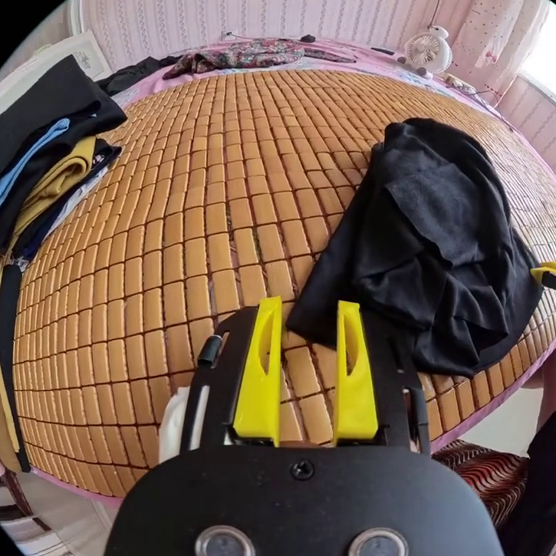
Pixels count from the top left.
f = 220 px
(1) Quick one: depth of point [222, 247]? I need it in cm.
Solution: ~22.4 centimeters
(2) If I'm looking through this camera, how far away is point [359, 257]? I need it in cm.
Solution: ~19.7 centimeters
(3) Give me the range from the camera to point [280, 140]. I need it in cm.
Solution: ~30.8 centimeters
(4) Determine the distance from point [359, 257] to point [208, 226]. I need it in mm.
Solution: ~164 millimeters
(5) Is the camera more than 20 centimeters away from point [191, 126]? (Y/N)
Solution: Y
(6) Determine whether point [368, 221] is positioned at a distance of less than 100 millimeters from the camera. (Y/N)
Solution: N
